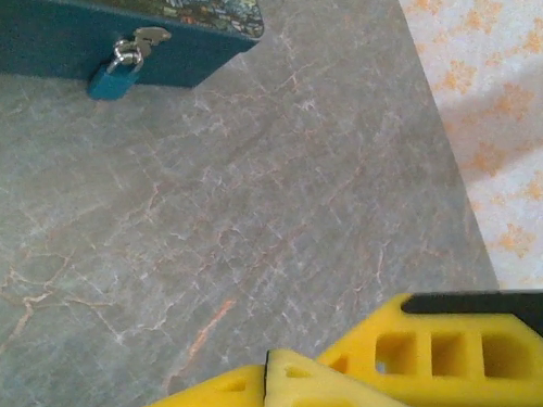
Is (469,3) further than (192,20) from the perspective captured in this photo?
Yes

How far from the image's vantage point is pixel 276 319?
33.2 cm

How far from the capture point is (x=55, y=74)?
25.0 centimetres

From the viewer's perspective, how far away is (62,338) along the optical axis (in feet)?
0.721

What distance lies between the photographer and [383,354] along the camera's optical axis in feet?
0.370

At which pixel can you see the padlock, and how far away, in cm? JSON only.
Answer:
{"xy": [118, 72], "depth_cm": 25.7}

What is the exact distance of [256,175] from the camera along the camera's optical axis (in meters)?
0.358

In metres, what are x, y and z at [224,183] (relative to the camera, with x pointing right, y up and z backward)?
(-0.037, 0.015, -0.330)

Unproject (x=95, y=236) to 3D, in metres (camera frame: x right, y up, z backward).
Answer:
(-0.104, -0.019, -0.247)

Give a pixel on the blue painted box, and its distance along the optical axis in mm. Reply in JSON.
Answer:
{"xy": [48, 30], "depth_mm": 207}

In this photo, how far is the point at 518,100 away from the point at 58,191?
67.5 centimetres

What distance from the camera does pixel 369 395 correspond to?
0.071 metres

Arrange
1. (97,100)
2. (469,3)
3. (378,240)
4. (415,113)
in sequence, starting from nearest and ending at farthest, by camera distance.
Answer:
(97,100), (378,240), (415,113), (469,3)

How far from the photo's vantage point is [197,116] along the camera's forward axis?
0.328 meters

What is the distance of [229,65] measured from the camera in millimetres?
370

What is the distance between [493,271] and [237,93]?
0.552 meters

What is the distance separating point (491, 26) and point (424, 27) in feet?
0.347

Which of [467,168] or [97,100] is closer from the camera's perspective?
[97,100]

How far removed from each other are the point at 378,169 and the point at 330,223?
13.1 centimetres
